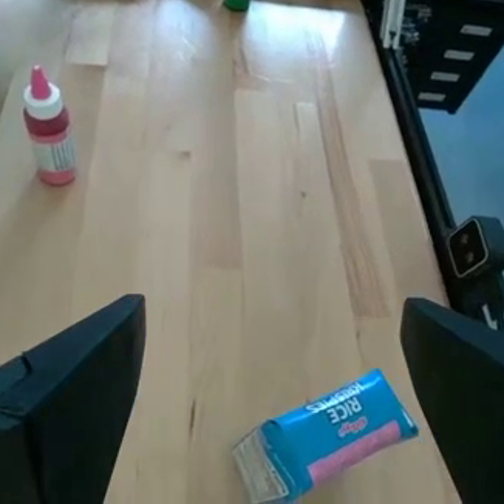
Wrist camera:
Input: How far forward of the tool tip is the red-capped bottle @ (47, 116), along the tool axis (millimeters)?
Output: Roughly 299 mm.
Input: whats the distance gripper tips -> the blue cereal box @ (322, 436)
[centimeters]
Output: Roughly 16.4 cm.
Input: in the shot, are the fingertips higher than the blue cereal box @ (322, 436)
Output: Yes.
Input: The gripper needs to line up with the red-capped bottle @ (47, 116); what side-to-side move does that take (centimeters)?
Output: 15.0 cm to the left.
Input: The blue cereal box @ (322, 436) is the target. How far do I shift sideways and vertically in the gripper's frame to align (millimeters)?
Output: 37 mm to the right, 125 mm down.
